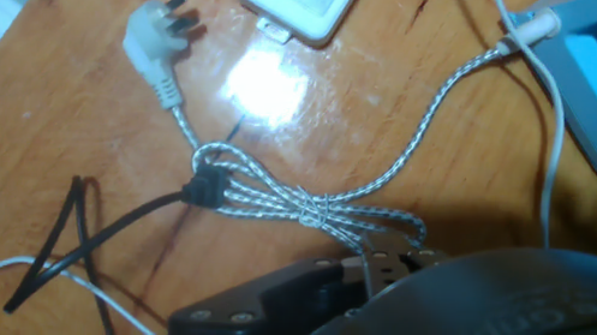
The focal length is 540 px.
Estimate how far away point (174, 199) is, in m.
0.310
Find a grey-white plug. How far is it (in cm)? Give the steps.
Pixel: (156, 29)
Opposite edges: (124, 41), (178, 52)
Span in the image = √((178 − 124)² + (52 − 41)²) = 55 px
True span ≈ 3.5 cm
Distance from the camera = focal length × true span ÷ span in the image = 540 × 3.5 ÷ 55 = 34.4 cm
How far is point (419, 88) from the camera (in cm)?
36.4
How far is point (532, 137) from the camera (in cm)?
36.0
